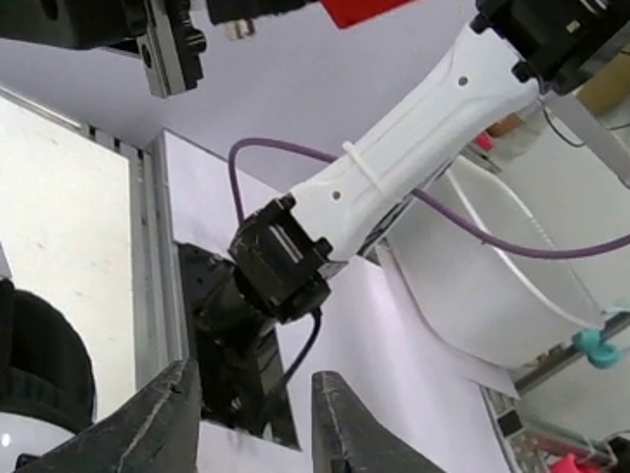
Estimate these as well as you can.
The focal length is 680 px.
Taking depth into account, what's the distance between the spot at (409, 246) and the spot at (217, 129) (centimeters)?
It comes to 33.2 cm.
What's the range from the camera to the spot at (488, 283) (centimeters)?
The depth is 87.6 cm.
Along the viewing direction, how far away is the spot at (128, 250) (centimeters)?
Its depth is about 61.8 cm.
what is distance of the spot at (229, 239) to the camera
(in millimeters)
It's roughly 741 mm from the lens.
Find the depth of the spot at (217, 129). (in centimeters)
Somewhere near 82.0 cm.
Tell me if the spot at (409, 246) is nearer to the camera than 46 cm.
no
